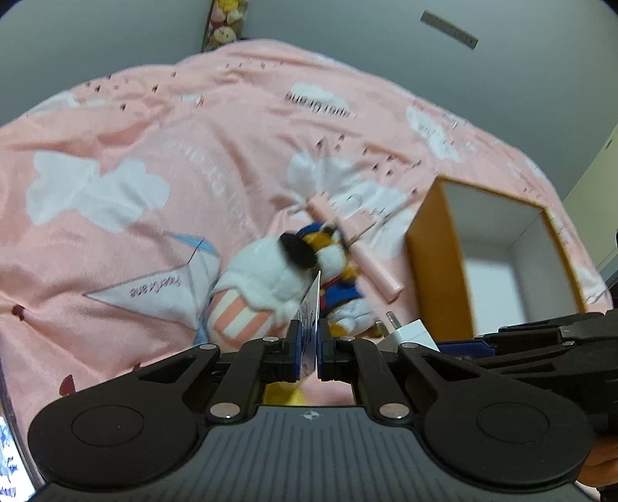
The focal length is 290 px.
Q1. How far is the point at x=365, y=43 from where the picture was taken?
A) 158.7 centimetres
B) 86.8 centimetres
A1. A

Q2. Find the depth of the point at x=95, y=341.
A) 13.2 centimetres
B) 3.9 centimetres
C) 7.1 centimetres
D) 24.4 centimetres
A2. A

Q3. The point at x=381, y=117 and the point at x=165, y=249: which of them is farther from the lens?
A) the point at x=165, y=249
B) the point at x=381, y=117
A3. B

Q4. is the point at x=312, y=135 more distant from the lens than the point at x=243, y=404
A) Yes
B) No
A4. A

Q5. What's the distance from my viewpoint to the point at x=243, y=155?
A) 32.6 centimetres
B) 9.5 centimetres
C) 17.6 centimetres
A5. A

